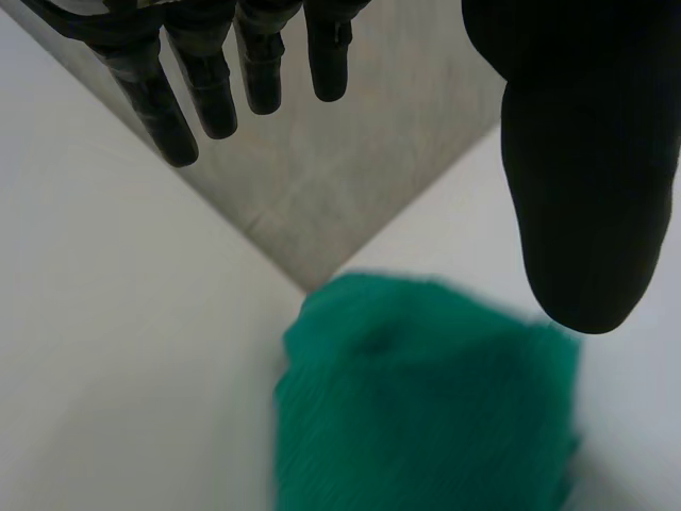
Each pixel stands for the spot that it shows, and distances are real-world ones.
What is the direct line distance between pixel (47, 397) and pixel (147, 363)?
6.7 cm
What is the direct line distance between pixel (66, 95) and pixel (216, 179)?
18.9 cm
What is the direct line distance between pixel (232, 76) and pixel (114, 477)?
46.3 cm
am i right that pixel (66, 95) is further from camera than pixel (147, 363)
yes
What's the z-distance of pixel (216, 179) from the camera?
56.9 cm
